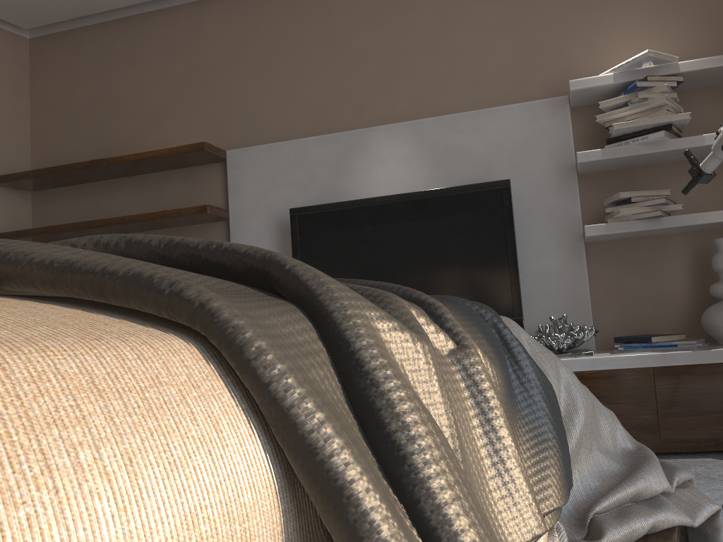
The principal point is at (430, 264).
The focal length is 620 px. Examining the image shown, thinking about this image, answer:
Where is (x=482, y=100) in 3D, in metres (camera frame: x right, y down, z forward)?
(0.26, -0.81, 3.07)

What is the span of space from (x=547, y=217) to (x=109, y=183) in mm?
2490

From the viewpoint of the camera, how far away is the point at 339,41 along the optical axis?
10.8 ft

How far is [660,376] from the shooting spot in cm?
235

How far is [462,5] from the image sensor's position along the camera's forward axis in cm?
314

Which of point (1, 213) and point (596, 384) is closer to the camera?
point (596, 384)

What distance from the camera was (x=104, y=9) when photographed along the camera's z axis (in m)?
3.54

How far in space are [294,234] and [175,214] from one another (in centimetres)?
66

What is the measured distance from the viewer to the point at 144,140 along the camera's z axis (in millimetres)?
3534

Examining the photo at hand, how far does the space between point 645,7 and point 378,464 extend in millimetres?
3047

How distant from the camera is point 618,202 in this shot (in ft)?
8.99

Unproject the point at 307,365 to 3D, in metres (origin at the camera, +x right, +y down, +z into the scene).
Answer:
(-0.08, 0.06, 0.39)

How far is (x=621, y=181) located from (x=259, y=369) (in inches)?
108

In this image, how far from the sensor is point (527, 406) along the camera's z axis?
2.37 feet

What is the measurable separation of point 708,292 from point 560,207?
754 millimetres

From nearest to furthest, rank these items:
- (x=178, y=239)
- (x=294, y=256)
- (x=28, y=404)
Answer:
1. (x=28, y=404)
2. (x=178, y=239)
3. (x=294, y=256)

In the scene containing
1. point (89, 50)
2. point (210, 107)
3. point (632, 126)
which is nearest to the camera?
point (632, 126)

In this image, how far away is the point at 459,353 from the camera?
586 mm

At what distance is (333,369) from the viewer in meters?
0.42

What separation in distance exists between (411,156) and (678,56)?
1.33m

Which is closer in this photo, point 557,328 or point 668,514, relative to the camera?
point 668,514

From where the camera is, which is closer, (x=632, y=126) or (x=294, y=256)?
(x=632, y=126)

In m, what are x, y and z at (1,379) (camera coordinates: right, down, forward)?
(-0.17, 0.05, 0.25)
